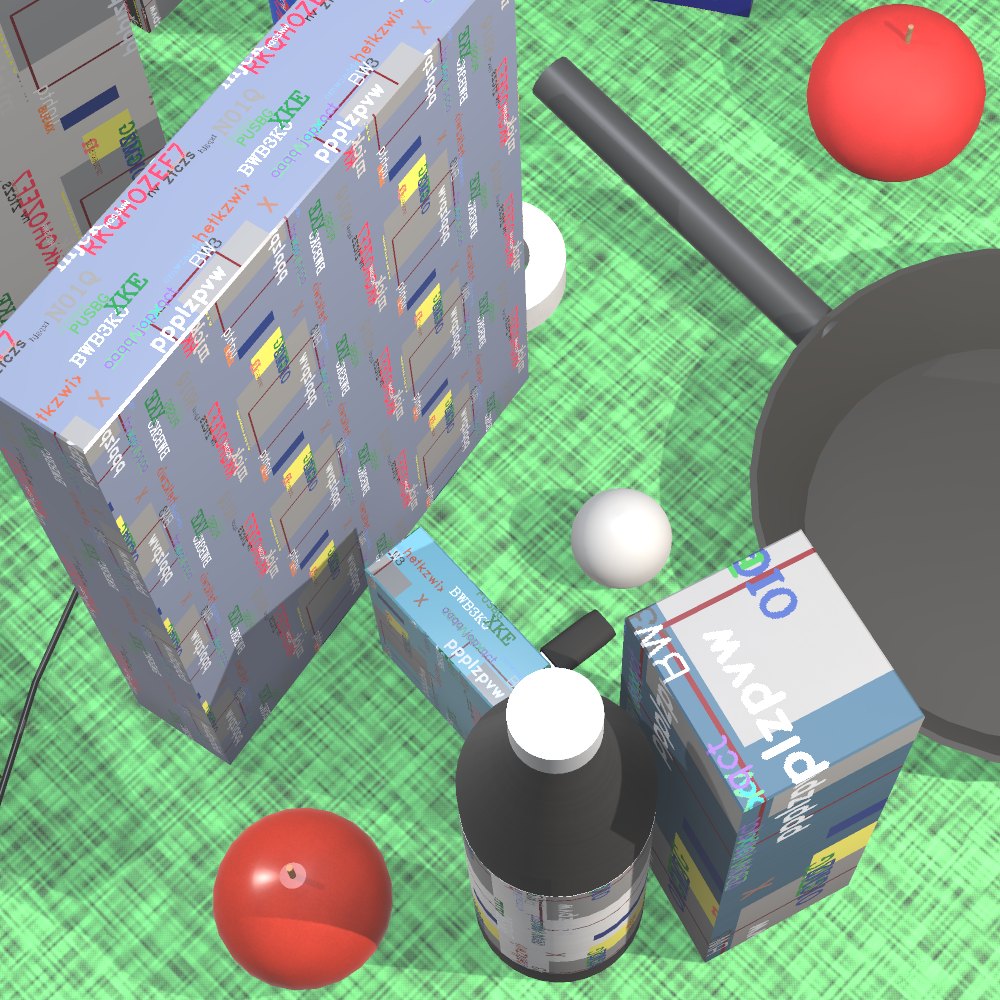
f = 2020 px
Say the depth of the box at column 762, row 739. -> about 24.8 in
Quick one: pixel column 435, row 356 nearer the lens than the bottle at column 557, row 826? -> no
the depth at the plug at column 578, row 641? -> about 33.4 in
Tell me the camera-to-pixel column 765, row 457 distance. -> about 33.4 in
